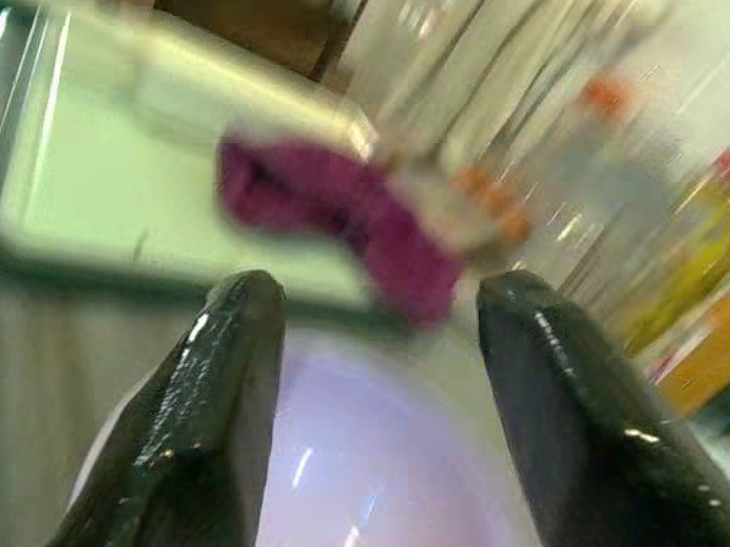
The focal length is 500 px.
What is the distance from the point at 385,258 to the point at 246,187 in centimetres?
11.5

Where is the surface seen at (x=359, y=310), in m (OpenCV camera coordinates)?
(-0.003, 0.026, 0.352)

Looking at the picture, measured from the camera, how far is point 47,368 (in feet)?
0.719

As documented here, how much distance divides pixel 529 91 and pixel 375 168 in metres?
0.573

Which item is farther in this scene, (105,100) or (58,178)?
(105,100)

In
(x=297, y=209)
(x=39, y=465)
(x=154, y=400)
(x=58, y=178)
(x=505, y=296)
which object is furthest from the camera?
(x=297, y=209)

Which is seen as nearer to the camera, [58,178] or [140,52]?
[58,178]

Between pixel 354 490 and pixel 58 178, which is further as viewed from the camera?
pixel 58 178

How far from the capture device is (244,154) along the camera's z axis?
1.110ft

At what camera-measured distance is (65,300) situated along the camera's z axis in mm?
243

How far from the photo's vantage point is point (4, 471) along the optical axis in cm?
18.0

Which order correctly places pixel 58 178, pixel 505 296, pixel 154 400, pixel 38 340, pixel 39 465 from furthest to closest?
pixel 58 178 > pixel 38 340 > pixel 39 465 > pixel 505 296 > pixel 154 400

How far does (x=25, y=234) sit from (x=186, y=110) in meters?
0.186

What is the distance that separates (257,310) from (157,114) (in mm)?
390

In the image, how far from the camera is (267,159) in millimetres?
342

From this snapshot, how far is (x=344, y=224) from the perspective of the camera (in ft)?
1.197

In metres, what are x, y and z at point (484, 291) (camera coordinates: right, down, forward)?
(0.023, 0.004, 0.096)

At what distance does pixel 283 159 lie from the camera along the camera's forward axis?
348 mm

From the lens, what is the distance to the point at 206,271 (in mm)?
291

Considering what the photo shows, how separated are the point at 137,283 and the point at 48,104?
0.177 m

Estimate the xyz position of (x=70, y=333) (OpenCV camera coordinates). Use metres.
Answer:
(-0.140, 0.029, 0.238)

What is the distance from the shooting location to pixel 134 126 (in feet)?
1.249

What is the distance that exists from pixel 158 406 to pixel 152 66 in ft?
1.349
